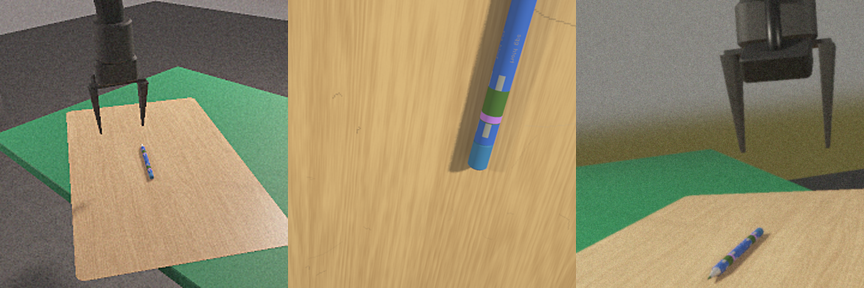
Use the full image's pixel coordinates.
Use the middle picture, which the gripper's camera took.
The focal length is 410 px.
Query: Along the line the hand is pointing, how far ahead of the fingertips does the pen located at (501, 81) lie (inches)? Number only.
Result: 3.8
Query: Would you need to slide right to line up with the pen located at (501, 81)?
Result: Yes
